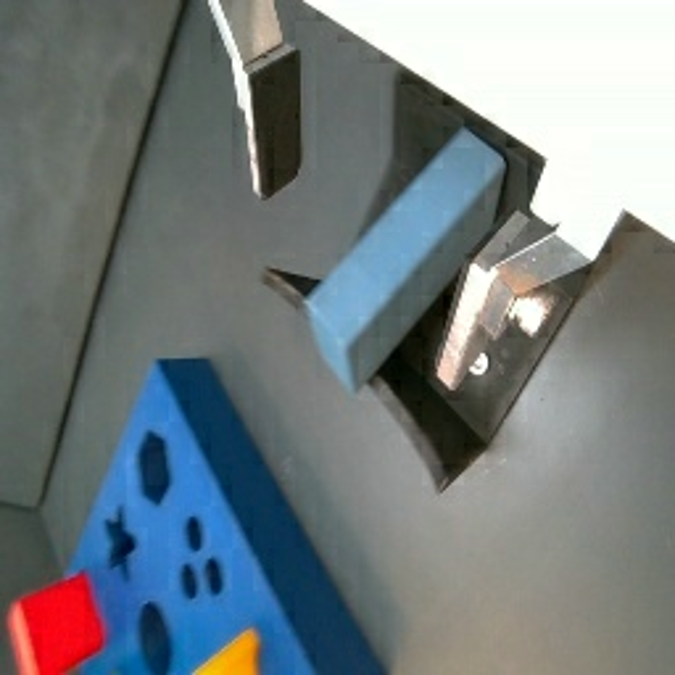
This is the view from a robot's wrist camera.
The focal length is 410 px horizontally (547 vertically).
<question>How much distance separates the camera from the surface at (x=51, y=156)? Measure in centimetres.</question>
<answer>38.7</answer>
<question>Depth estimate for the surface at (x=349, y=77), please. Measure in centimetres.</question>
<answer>27.7</answer>
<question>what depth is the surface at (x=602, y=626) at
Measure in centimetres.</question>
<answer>19.6</answer>
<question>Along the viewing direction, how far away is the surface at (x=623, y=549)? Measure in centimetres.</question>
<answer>19.2</answer>
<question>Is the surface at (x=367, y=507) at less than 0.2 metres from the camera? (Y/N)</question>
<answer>N</answer>
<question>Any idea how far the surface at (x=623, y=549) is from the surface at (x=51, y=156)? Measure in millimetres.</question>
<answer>491</answer>
